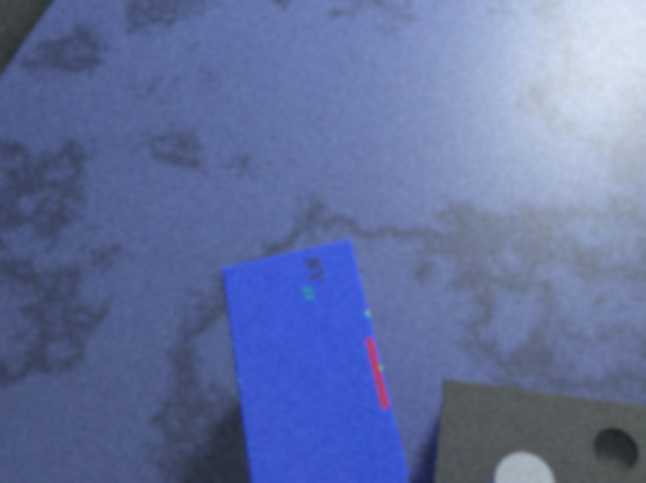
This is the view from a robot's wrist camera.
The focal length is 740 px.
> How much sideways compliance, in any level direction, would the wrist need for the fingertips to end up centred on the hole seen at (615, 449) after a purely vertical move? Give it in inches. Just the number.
3.9
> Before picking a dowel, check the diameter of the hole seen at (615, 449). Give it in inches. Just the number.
0.6
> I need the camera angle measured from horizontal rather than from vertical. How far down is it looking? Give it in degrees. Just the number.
62
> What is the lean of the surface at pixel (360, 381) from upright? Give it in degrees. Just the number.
90
